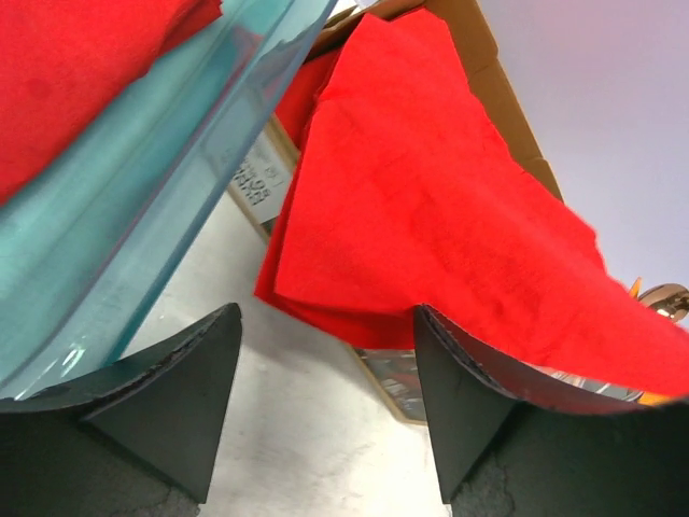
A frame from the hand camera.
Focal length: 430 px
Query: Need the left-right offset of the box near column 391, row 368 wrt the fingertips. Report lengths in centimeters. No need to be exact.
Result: 3 centimeters right
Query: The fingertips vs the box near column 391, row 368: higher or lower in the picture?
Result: higher
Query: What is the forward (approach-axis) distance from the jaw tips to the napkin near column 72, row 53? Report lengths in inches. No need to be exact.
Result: approx. 3 inches
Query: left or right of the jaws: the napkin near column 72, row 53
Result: left
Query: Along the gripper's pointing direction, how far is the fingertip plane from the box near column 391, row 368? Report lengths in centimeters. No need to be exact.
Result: approx. 2 centimeters
